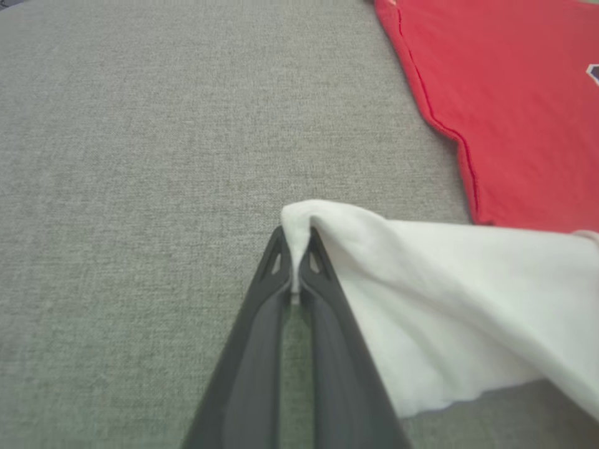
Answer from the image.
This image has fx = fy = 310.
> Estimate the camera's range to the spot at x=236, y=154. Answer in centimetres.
13.6 cm
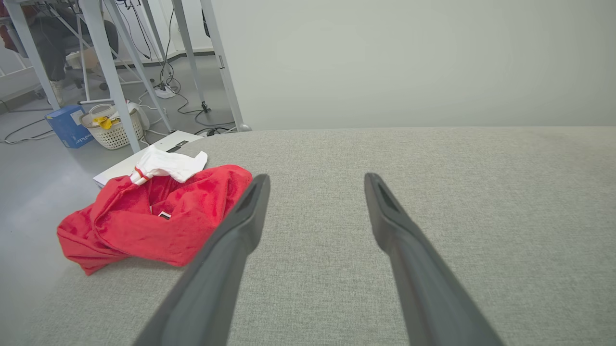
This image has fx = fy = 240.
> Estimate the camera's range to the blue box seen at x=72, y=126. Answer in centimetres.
111.1 cm
